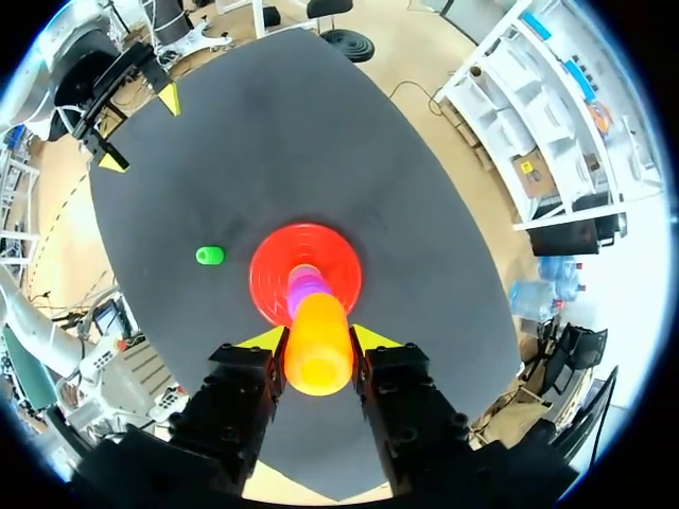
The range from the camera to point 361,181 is 36.5 cm.
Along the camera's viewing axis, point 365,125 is 37.2 cm out.
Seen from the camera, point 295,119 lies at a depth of 35.8 cm.
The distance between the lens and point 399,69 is 122.2 cm.
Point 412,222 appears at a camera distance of 37.1 cm.
